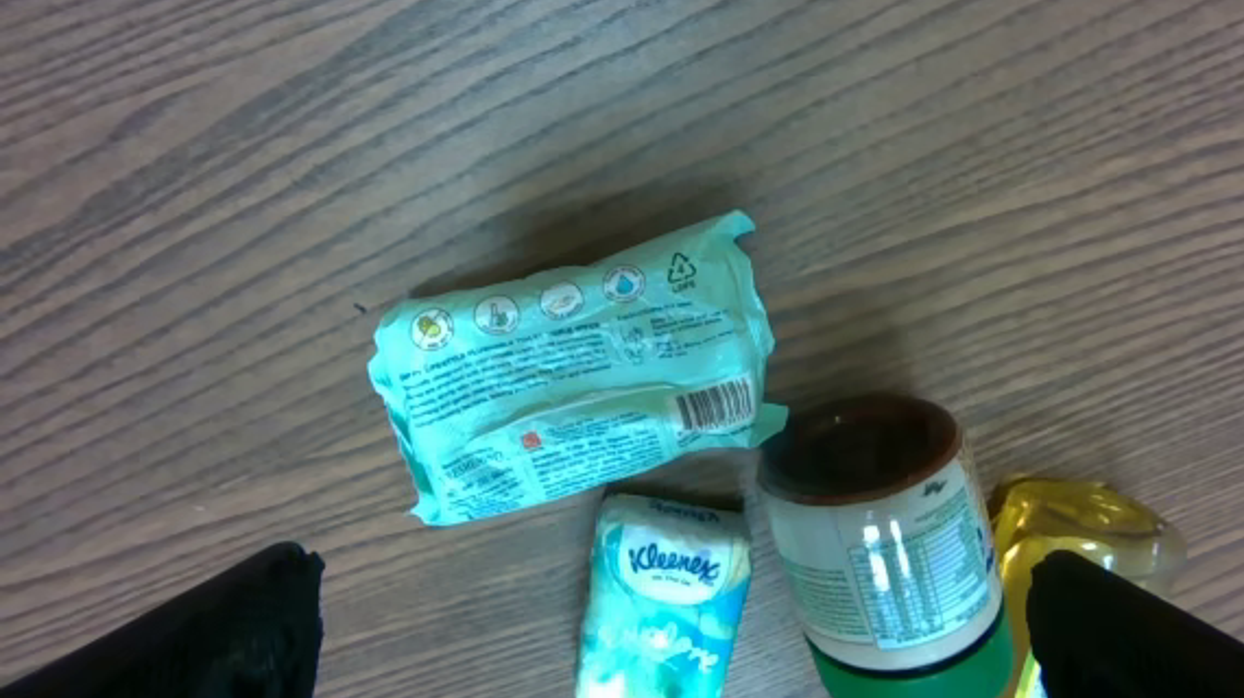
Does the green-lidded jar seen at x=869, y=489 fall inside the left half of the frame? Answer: no
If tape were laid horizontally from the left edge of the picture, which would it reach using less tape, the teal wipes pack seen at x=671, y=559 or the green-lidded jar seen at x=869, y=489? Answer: the teal wipes pack
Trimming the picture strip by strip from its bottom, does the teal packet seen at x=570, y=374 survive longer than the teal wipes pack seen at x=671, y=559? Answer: yes
